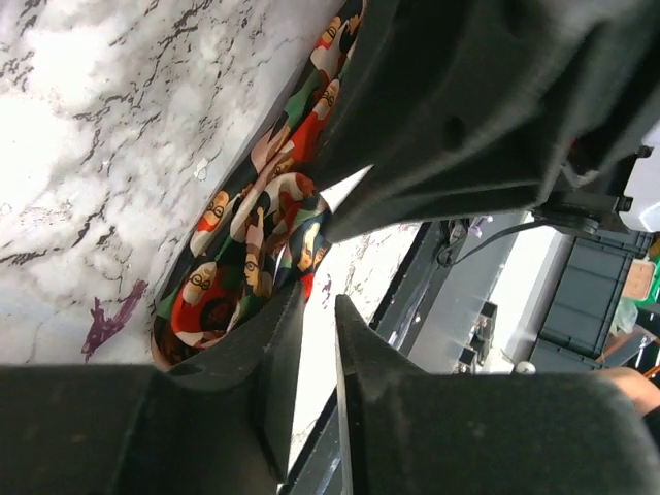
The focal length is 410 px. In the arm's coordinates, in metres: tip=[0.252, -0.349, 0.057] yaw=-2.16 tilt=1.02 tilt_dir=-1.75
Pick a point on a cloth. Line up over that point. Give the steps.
Cloth: at (258, 241)
Going straight down, the gripper lands at: (237, 270)
Gap right in the picture ≈ -0.004 m
Gap up in the picture ≈ 0.021 m
Picture right, in the arm's axes = (cos(yaw), sin(yaw)) = (cos(-2.16), sin(-2.16)) = (-0.556, -0.831)
Picture up, in the arm's axes = (-sin(yaw), cos(yaw)) = (0.831, -0.556)
Move = gap right × picture right + gap up × picture up = -0.004 × (-0.556, -0.831) + 0.021 × (0.831, -0.556) = (0.020, -0.008) m
New position = tip + move = (0.252, -0.349) + (0.020, -0.008) = (0.272, -0.357) m
Length of the move = √(0.020² + (-0.008)²) = 0.022 m
Lined up to begin with (within 0.02 m)? 0.022 ≥ 0.02, so no
